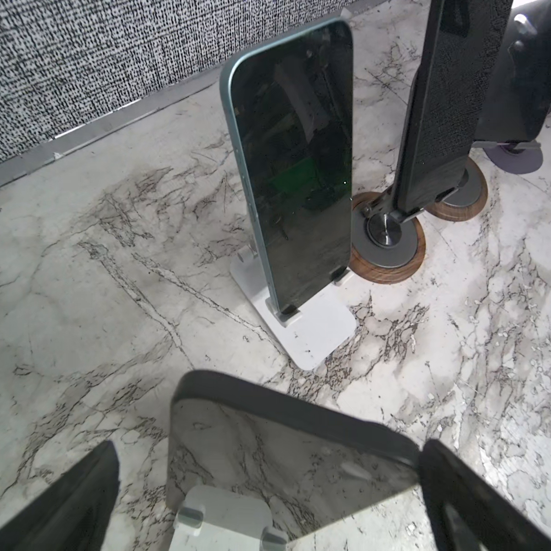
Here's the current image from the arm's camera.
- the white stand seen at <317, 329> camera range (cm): 26
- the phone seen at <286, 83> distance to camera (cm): 13
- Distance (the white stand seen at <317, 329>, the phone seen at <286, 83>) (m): 0.18
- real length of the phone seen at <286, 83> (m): 0.15
